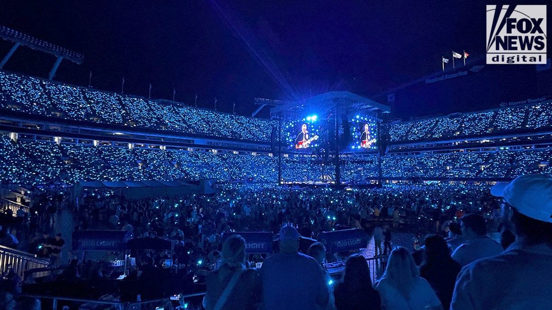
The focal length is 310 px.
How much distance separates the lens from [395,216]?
47.8 feet

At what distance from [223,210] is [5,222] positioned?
28.7ft

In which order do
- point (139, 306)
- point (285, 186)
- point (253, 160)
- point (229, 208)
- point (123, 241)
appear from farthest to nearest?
point (253, 160) → point (285, 186) → point (229, 208) → point (123, 241) → point (139, 306)

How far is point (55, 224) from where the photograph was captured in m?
16.1

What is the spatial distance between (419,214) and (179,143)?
4526 cm

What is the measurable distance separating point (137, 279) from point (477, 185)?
43937 mm

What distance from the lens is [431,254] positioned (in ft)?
11.1

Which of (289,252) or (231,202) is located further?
(231,202)

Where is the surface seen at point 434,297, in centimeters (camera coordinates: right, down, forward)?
(144, 130, 284)

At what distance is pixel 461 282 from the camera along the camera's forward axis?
128 centimetres

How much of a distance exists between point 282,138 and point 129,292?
120 ft

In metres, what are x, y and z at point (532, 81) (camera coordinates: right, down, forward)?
(48.93, -14.13, 59.78)

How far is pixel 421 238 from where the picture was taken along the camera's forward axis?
1120cm

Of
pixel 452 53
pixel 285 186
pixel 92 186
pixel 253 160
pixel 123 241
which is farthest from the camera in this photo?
pixel 452 53

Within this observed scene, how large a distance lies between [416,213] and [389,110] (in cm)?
2876

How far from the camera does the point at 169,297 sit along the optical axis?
5.05 meters

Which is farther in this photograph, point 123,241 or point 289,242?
point 123,241

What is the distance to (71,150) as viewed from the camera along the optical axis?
129ft

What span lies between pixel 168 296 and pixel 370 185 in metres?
35.3

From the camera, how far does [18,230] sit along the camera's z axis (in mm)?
13656

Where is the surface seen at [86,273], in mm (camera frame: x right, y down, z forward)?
(-4232, 2657, 6988)

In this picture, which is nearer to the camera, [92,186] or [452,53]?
[92,186]

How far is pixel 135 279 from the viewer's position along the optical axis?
5.65m
